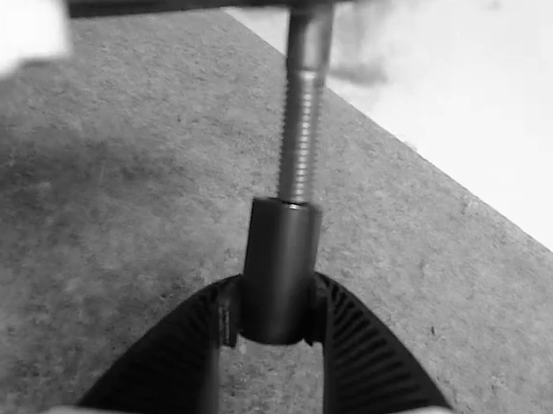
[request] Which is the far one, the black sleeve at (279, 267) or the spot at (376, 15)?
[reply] The spot at (376, 15)
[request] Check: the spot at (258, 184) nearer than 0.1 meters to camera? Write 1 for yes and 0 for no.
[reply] 0
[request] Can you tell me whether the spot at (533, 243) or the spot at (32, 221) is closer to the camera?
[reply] The spot at (32, 221)
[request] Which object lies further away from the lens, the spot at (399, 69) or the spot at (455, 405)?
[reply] The spot at (399, 69)
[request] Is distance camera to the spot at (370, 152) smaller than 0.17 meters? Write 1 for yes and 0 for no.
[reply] 0
